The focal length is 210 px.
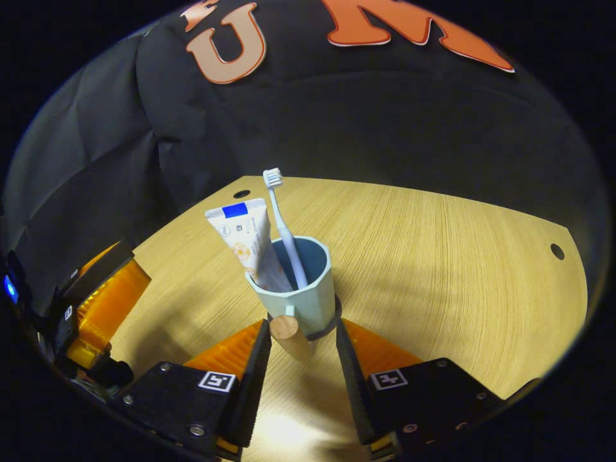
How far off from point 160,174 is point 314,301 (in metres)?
0.70

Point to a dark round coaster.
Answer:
(332, 325)

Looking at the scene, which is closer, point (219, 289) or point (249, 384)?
point (249, 384)

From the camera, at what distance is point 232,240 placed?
10.5cm

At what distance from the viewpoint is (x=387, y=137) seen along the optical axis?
0.33 metres

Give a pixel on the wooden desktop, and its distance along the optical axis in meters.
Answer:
(432, 256), 0.231 meters

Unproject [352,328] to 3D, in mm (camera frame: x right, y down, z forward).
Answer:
(30, 72, 120)

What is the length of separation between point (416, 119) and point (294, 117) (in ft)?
0.83

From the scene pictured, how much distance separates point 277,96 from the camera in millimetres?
351

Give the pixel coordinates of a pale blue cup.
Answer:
[304,298]

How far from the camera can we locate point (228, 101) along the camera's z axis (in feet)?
1.33

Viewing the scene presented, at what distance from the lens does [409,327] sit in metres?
0.16

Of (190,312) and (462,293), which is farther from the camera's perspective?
(190,312)

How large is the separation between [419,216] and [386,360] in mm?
289

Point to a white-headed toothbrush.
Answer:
[290,245]

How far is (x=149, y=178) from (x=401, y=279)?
772 millimetres

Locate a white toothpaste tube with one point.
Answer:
(246, 240)

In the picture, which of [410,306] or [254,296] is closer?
[410,306]

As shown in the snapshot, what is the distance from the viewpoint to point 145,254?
0.33 metres

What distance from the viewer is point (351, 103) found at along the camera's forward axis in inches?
12.08

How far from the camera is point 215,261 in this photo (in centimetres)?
28.6

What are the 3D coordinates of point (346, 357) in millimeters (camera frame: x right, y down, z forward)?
(22, 79, 92)
